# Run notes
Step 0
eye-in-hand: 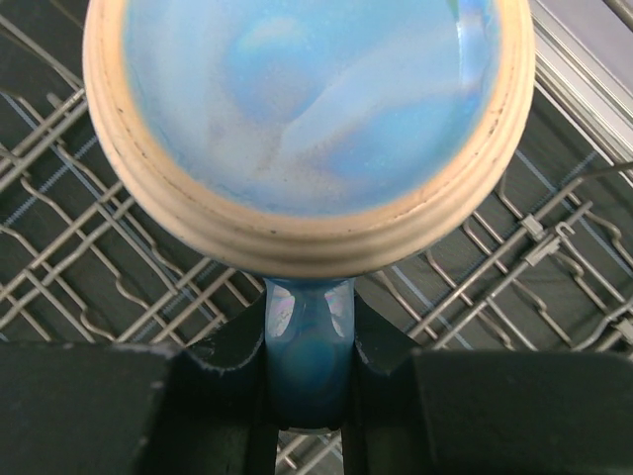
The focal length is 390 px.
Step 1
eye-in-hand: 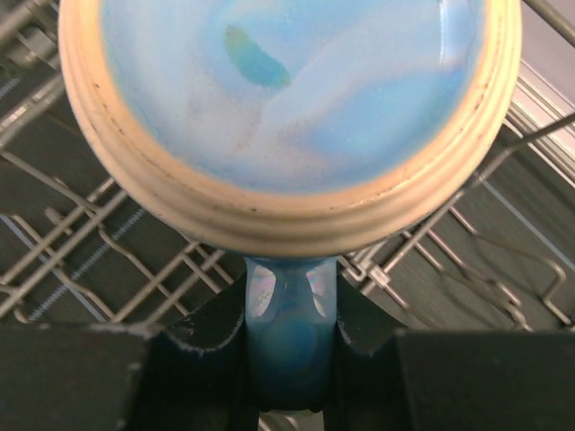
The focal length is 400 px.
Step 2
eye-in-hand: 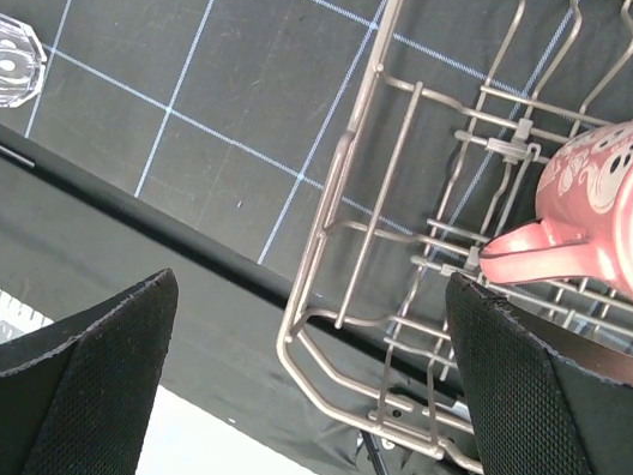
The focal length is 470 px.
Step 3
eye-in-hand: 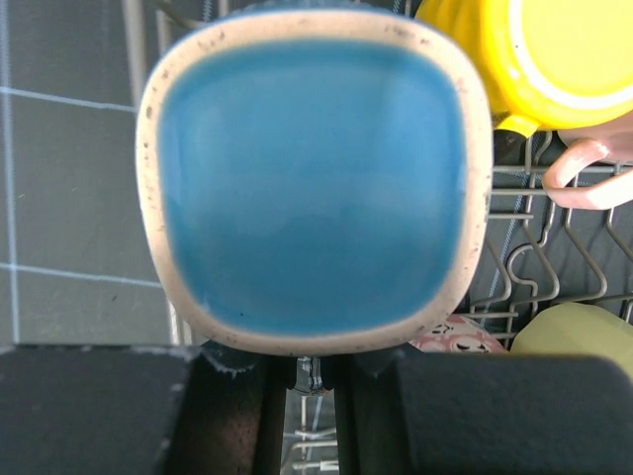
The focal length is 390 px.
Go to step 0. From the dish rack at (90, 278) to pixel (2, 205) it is 69 mm.
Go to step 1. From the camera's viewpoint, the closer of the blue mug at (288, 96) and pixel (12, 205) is the blue mug at (288, 96).
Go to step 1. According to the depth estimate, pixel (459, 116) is 68 mm from the camera.
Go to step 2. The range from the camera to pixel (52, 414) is 80 mm.
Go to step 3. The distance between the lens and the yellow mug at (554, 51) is 132 mm.
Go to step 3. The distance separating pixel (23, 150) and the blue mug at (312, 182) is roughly 247 mm.
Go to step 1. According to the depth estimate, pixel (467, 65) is 69 mm from the camera.
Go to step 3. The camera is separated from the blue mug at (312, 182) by 58 mm.
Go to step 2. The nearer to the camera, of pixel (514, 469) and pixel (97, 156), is pixel (514, 469).
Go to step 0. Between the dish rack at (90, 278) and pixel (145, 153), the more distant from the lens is the dish rack at (90, 278).
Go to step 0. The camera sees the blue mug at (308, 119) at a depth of 71 mm.
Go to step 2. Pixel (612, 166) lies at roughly 188 mm from the camera.
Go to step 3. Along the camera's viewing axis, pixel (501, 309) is 265 mm out.
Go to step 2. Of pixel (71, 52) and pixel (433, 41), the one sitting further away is pixel (71, 52).
